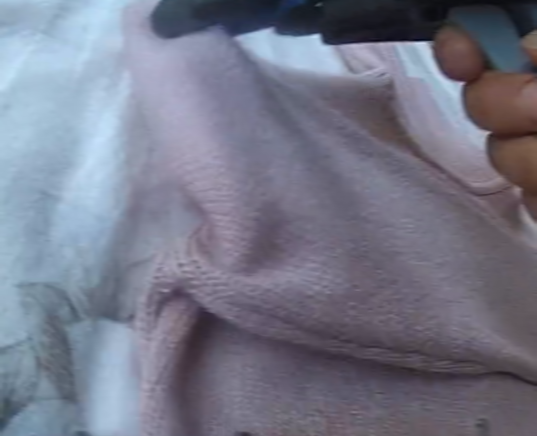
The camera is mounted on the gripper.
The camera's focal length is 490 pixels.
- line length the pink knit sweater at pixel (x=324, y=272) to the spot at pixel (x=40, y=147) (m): 0.101
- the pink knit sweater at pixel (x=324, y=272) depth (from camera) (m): 0.158
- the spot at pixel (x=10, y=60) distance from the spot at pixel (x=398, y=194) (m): 0.191
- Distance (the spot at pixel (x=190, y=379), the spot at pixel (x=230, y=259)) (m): 0.036
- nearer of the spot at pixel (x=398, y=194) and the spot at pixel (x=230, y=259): spot at pixel (x=230, y=259)
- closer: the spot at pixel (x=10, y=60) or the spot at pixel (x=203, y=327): spot at pixel (x=203, y=327)
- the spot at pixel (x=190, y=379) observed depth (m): 0.121
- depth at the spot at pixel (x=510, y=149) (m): 0.156
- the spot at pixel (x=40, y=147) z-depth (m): 0.148
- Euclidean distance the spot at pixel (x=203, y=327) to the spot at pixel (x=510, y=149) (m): 0.120
